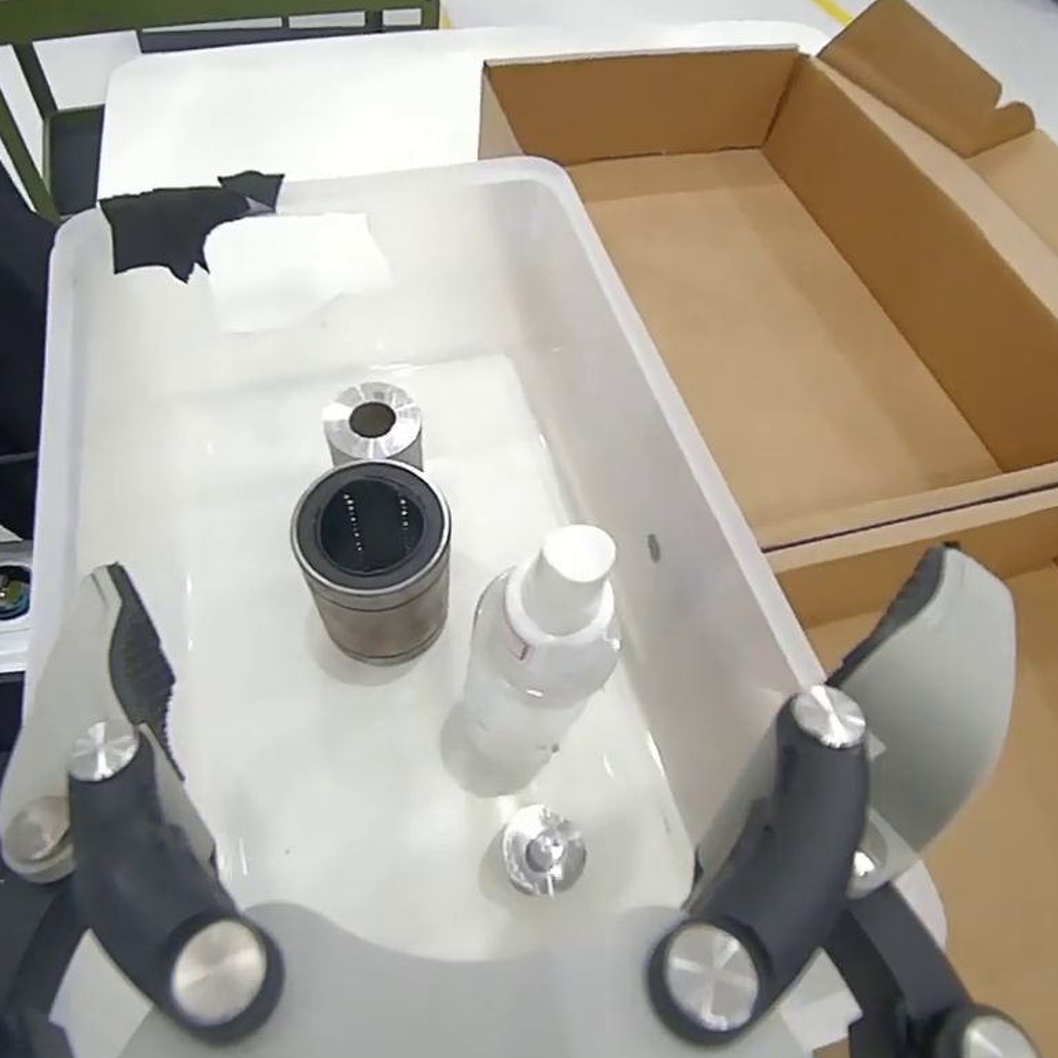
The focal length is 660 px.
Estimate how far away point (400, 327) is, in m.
0.300
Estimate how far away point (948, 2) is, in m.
2.123
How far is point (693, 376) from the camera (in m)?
0.340
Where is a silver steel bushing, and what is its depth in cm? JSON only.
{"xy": [376, 424], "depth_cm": 25.9}
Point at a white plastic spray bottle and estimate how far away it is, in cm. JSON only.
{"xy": [546, 648], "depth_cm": 15.3}
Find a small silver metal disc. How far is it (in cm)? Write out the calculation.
Location: (546, 854)
Edges: (509, 821), (572, 884)
Apparent span = √((572 - 509)² + (884 - 821)²) = 89 px
Real span ≈ 3.0 cm
Distance from the camera = focal length × real span / apparent span = 660 × 3.0 / 89 = 22.2 cm
